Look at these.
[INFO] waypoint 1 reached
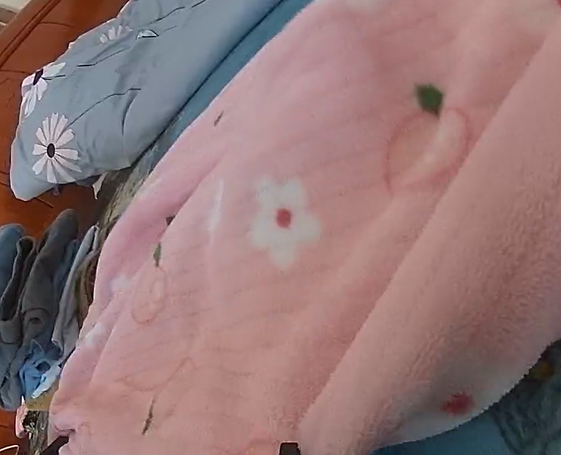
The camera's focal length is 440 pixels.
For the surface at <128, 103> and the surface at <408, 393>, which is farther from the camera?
The surface at <128, 103>.
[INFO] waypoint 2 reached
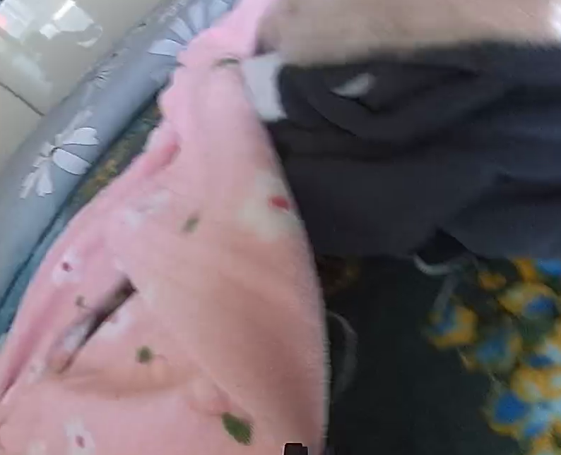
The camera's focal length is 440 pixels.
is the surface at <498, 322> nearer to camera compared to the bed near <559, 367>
No.
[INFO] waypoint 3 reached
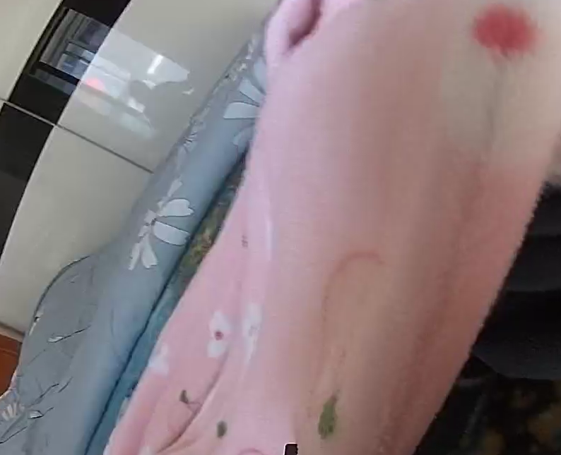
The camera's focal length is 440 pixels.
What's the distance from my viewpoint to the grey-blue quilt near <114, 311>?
71.4cm.
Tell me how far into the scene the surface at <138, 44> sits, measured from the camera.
169.7cm.
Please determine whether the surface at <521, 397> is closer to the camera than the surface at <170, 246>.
Yes.
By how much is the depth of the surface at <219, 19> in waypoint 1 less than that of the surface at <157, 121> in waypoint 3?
123.6cm.
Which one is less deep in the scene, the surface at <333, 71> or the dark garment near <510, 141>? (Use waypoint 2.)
The dark garment near <510, 141>.
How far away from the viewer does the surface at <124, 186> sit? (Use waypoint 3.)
188.9cm.
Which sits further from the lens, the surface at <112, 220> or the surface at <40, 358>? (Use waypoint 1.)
The surface at <112, 220>.
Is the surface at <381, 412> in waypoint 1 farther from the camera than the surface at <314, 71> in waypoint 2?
No.
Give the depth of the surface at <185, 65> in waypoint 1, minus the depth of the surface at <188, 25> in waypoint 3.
-105.5cm.
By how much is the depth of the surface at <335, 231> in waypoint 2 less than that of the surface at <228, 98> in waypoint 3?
53.6cm.
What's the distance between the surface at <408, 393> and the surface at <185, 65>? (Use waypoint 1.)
67.3cm.
